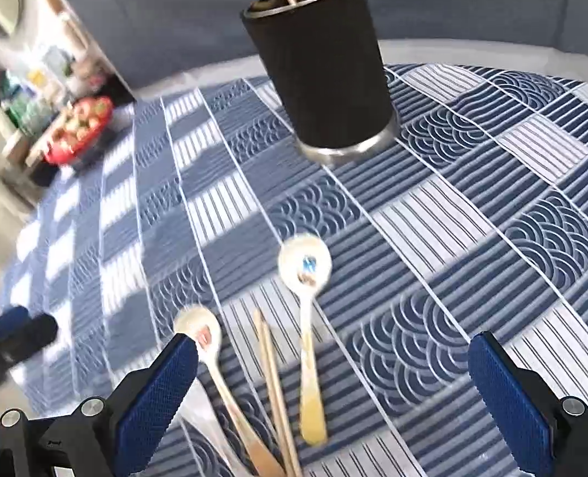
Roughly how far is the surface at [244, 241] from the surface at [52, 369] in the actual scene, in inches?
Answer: ~12.7 in
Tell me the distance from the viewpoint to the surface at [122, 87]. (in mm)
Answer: ~749 mm
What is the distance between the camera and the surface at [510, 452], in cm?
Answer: ~14.2 cm
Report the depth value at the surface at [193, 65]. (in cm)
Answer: ~60.7 cm
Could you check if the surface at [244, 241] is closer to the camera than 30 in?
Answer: Yes
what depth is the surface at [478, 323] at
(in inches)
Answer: ~7.7 in
